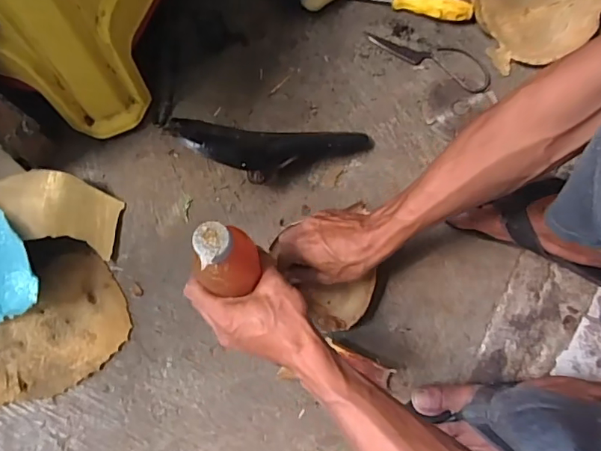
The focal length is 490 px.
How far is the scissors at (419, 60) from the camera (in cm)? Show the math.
Opposite edges: (366, 31), (488, 89)
Real size parallel to the image plane ≈ 18.6 cm
Apparent size = √((488 - 366)² + (89 - 31)²) = 135 px
Distance from the camera = focal length × real size / apparent size = 490 × 18.6 / 135 = 67.5 cm
